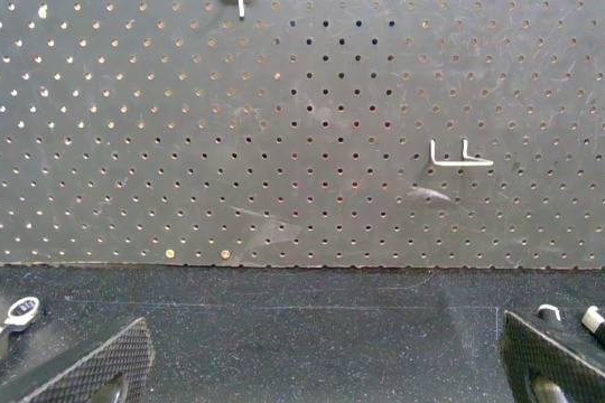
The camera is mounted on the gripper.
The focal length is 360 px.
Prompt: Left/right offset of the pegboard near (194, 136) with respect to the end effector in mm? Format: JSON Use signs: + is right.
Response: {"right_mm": -119}

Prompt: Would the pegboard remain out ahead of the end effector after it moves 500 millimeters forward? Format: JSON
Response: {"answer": false}

